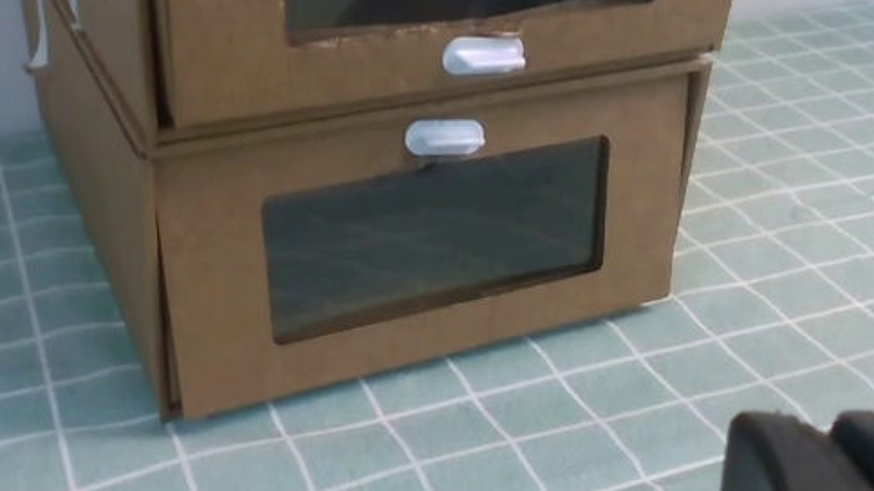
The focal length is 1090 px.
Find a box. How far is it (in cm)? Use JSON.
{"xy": [295, 257], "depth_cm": 48.5}
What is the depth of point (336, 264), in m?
0.498
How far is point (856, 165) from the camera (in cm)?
73.9
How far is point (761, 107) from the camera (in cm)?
80.9
